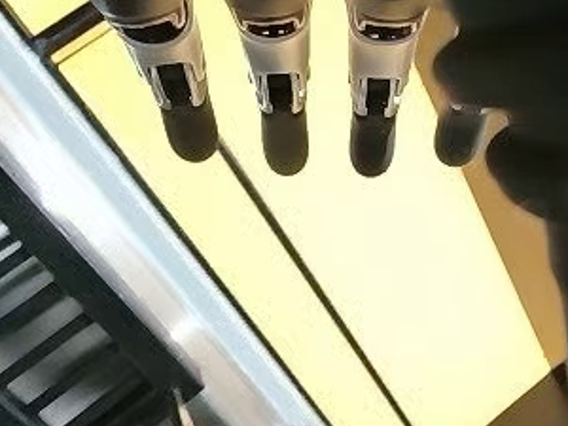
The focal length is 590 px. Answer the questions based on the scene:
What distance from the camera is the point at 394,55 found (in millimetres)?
160

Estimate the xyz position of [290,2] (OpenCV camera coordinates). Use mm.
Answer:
(1, -34, 105)

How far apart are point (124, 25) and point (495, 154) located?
0.261ft

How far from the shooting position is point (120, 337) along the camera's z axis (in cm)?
38.9

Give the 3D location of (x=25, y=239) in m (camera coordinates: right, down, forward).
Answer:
(-0.154, 0.017, 0.363)

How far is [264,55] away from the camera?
0.517ft

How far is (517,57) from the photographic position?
0.065 meters

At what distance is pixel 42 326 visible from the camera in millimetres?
385

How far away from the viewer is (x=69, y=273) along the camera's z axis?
37.2 centimetres

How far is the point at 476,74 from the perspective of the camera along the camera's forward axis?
71mm

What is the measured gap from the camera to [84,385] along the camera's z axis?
39.4cm

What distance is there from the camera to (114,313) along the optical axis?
1.265 ft

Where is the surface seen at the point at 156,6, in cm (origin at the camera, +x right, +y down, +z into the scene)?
(-2.3, -3.6, 11.4)
